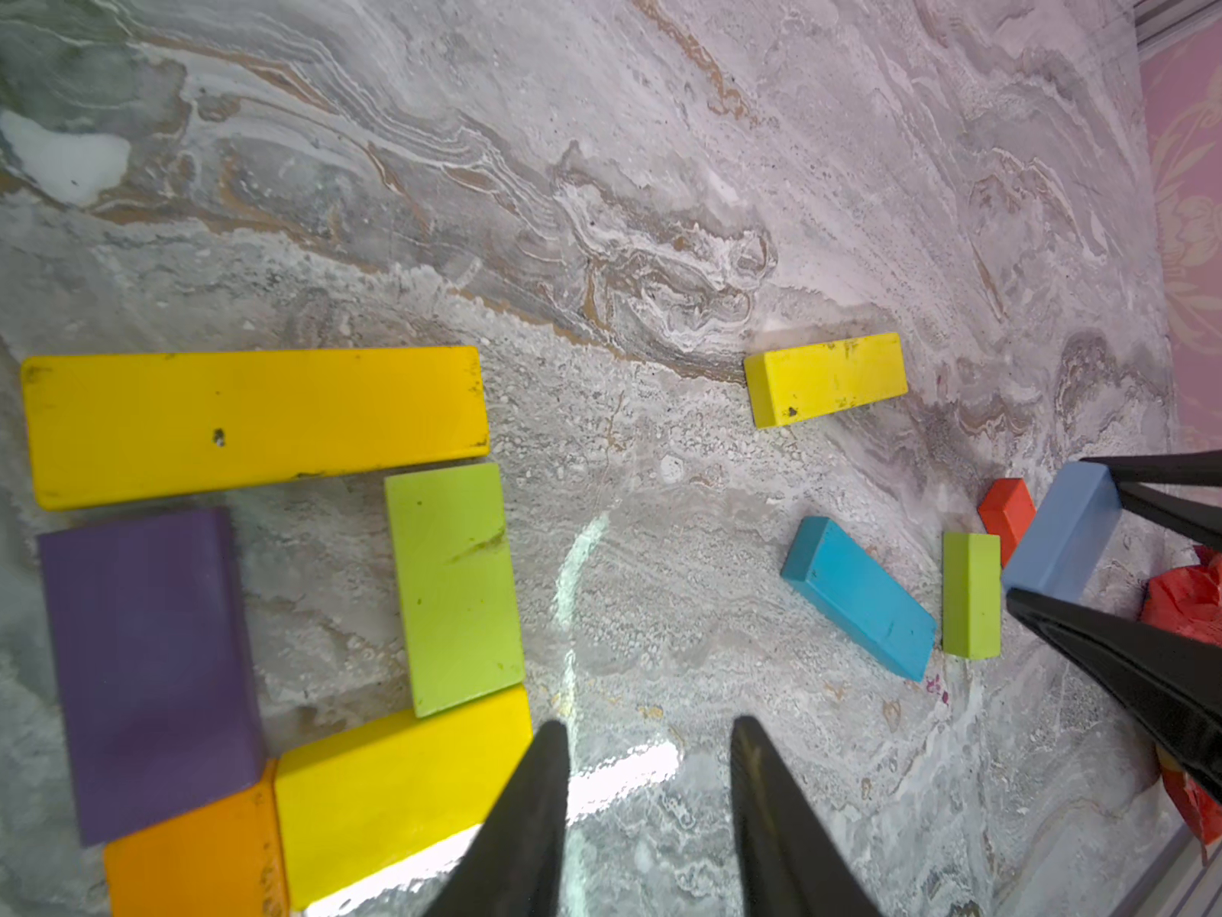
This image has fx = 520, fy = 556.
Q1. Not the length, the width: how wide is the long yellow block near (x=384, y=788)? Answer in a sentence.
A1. I'd say 3.3 cm.

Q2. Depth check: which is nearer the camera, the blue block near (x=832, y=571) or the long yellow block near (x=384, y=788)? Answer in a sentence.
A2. The long yellow block sits closer.

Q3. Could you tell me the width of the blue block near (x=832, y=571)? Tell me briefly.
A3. 3.3 cm wide.

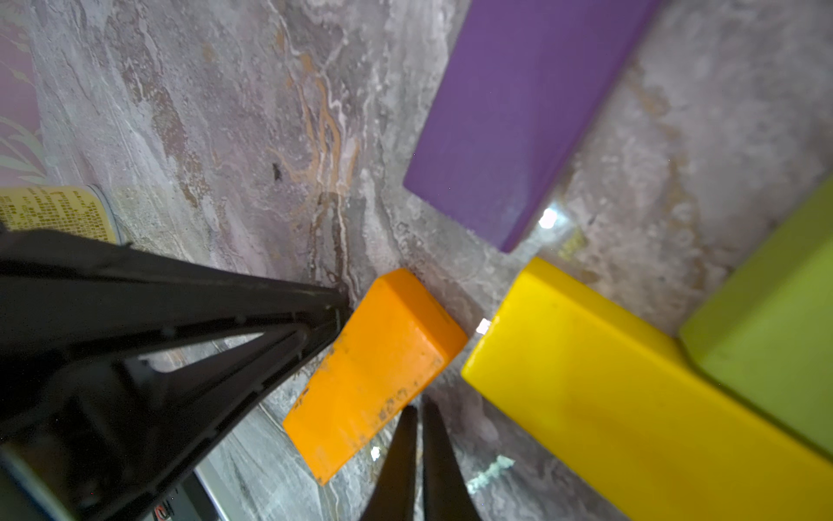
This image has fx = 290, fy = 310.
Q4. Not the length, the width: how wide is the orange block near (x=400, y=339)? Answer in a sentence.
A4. I'd say 2.8 cm.

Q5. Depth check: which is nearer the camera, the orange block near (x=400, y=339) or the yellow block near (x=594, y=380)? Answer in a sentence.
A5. The yellow block sits closer.

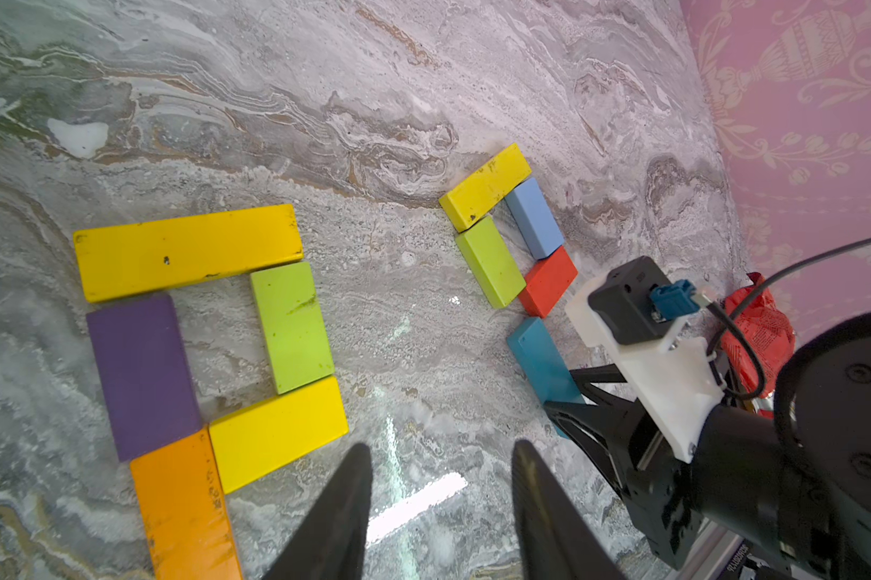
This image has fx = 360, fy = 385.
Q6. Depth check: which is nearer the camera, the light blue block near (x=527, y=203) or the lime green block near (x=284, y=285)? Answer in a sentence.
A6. The lime green block sits closer.

